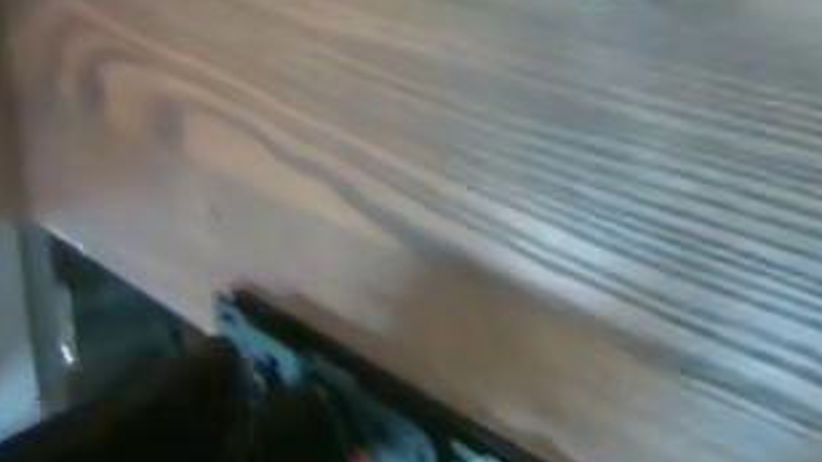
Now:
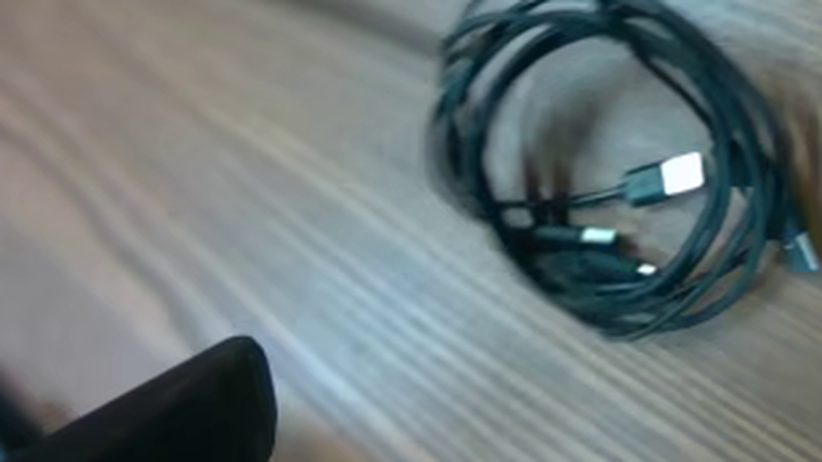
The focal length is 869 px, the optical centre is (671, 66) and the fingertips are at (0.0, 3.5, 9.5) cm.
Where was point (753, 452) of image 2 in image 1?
[789, 124]
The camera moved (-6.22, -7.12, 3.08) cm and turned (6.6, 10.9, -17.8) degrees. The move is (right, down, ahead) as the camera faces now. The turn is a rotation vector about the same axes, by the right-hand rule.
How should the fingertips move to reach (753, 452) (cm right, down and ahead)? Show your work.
In image 1: (789, 124)
Lens distortion: small
Without the rotation = (789, 124) rotated by (-6.6, -10.9, 17.8) degrees = (587, 232)
Parallax in y = 232 - 452 = -220 px
Pixels from centre = 232 - 66 = 166 px
Depth = (focal length * move down - pixels from centre * move ahead) / parallax = (869 * (-7.12) - 166 * 3.08) / (-220) = (-6187.28 - 511.28) / (-220) = -6698.56 / (-220) = 30.4 cm
Right of the camera = (x - centre x) * depth / focal length = (753 - 671) * 30.4 / 869 = 2.9 cm
Down from the camera = (y - centre y) * depth / focal length = (452 - 66) * 30.4 / 869 = 13.5 cm
Offset = (right, down, depth) - fingertips = (2.9, 13.5, 30.4) - (0.0, 3.5, 9.5) = (2.9, 10.0, 20.9) cm
Between the fingers? no
